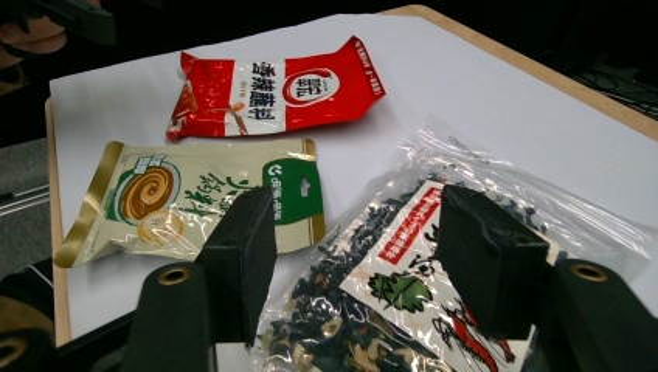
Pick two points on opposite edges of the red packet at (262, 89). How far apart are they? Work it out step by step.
Real size ≈ 20.2 cm
Endpoints: (178, 98), (377, 78)
Apparent size = √((377 - 178)² + (98 - 78)²) = 200 px
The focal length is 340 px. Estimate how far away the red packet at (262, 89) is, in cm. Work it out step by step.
Distance = focal length × real size / apparent size = 340 × 20.2 / 200 = 34.3 cm
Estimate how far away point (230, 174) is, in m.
0.292
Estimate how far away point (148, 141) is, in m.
0.323
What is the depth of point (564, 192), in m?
0.275
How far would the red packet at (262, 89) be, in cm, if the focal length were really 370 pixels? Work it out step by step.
Distance = focal length × real size / apparent size = 370 × 20.2 / 200 = 37.4 cm
